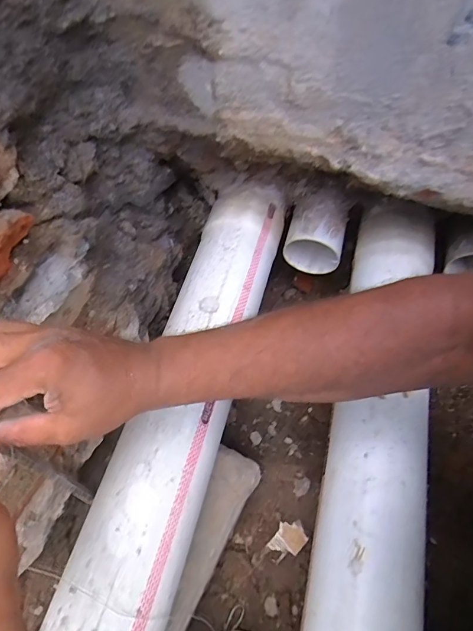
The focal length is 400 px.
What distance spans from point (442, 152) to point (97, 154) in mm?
401

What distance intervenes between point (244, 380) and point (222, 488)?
28.6 centimetres

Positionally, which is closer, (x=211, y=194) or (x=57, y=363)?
(x=57, y=363)

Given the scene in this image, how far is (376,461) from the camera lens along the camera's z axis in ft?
1.385

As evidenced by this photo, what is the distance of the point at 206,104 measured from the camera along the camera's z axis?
1.496ft

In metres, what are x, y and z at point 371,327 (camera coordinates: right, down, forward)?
(0.093, 0.008, 0.275)

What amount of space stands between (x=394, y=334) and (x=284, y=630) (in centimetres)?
42.6

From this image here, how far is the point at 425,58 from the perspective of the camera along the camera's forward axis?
1.160 ft

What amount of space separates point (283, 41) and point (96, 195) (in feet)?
0.953

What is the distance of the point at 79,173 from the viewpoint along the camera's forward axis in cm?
46.3

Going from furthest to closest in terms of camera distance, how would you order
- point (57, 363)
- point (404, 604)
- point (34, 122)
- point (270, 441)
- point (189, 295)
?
point (270, 441) → point (189, 295) → point (34, 122) → point (404, 604) → point (57, 363)

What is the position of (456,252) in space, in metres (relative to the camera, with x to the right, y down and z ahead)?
(0.326, -0.094, 0.584)

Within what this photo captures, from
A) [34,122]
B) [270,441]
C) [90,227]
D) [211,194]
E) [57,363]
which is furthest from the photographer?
[211,194]

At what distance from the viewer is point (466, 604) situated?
1.782 feet

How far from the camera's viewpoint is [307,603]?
392mm

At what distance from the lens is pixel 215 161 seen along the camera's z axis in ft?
1.759

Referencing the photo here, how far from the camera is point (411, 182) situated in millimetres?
448

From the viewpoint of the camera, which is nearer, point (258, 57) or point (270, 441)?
point (258, 57)

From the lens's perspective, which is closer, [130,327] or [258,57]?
[258,57]

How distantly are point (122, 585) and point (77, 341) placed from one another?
24.4cm

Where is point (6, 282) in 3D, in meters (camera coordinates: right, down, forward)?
(-0.223, -0.032, 0.400)

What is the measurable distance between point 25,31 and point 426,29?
348mm

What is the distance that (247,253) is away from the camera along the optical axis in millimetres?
561
